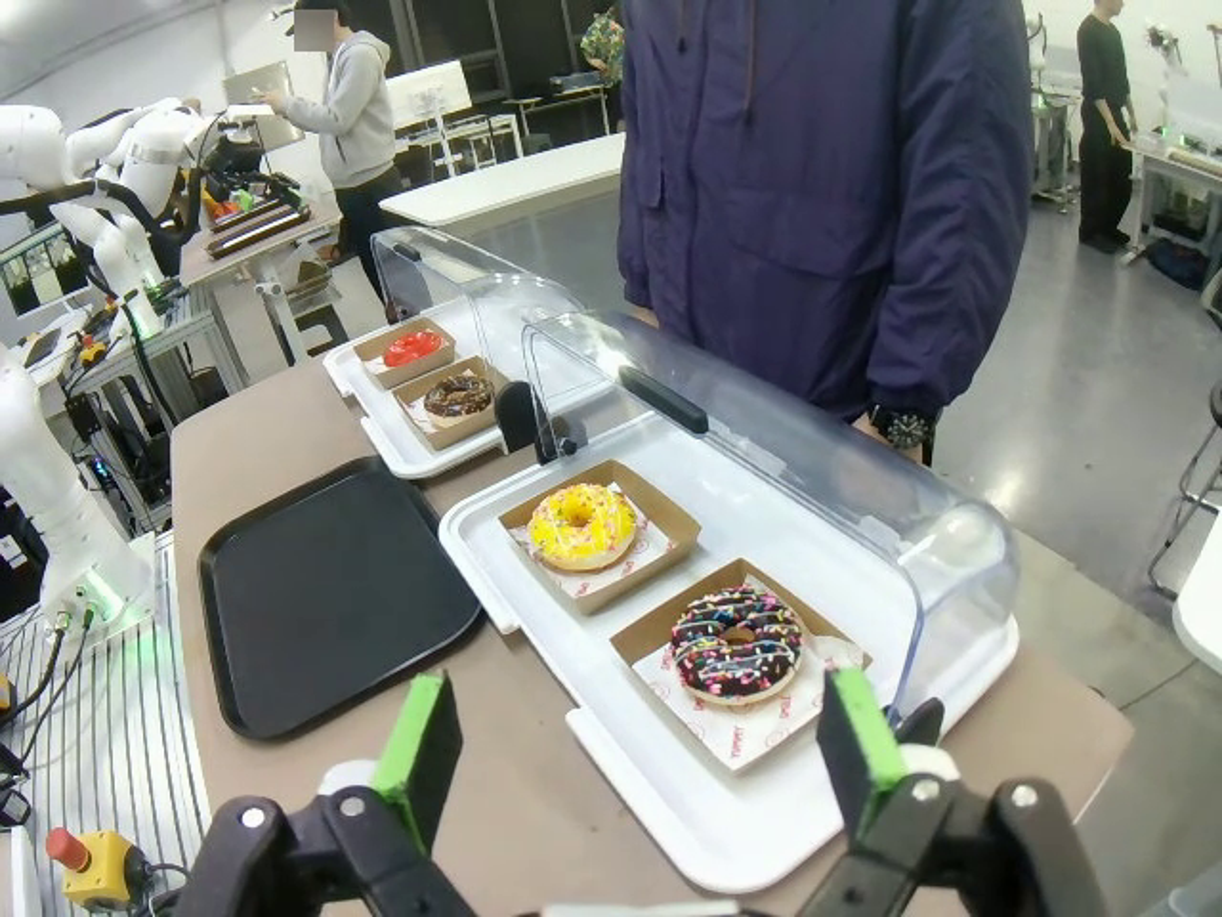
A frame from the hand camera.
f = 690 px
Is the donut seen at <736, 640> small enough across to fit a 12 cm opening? yes
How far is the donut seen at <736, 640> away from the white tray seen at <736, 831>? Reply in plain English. Between the donut seen at <736, 640> and the white tray seen at <736, 831>, the distance is 13.2 cm.
